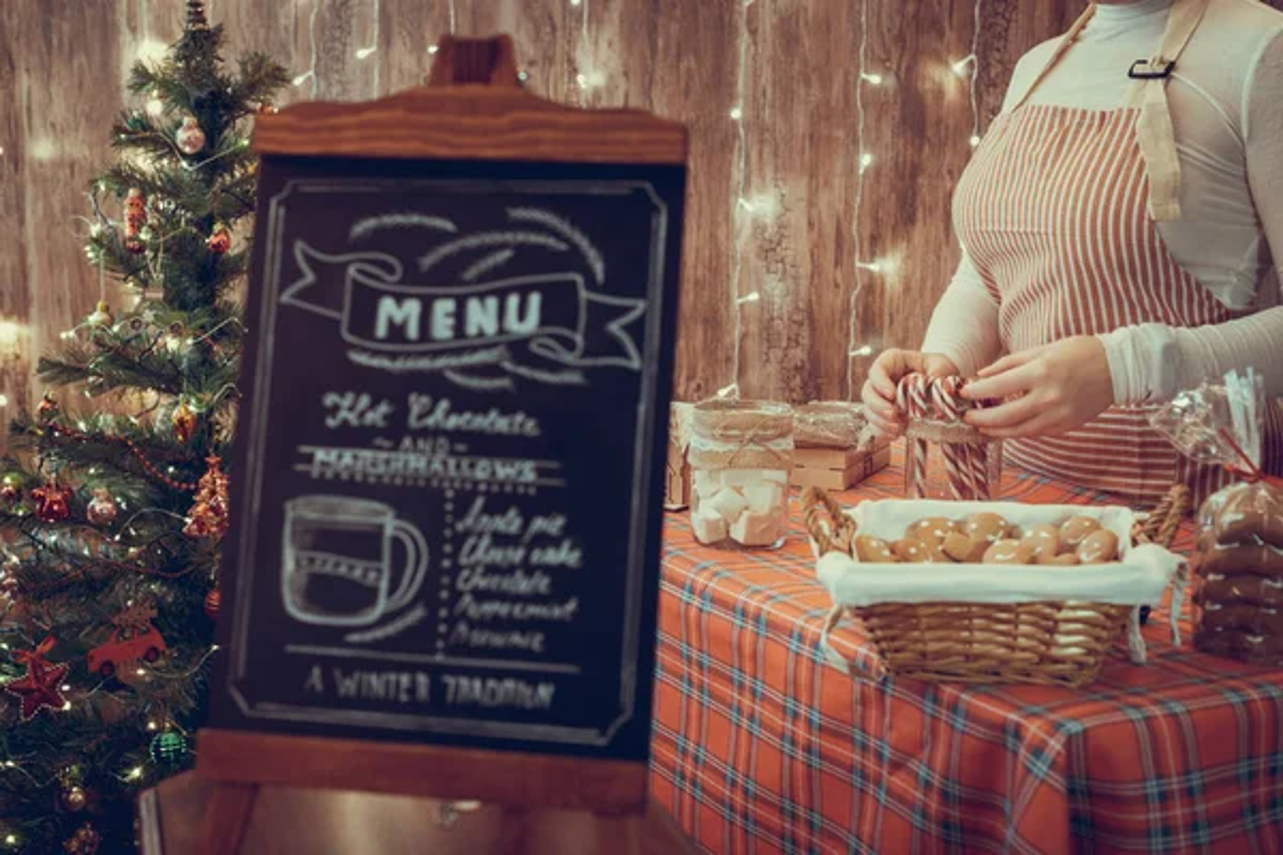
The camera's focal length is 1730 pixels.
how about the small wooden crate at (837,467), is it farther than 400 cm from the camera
no
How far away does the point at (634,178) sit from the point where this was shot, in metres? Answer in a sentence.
The point at (634,178) has a depth from the camera of 1.440 m.
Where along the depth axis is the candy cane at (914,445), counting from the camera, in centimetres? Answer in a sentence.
The range from the camera to the candy cane at (914,445) is 198.1 cm.
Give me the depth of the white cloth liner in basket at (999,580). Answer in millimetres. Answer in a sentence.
The white cloth liner in basket at (999,580) has a depth from the camera of 1487 mm.
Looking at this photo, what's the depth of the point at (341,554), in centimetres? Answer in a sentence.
The depth of the point at (341,554) is 144.7 cm.
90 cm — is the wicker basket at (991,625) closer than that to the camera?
no
